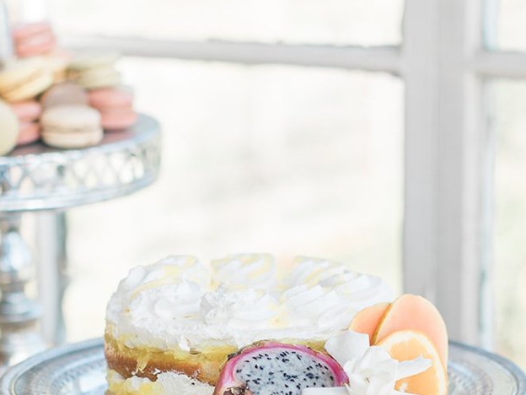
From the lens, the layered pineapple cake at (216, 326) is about 132.4 cm away.
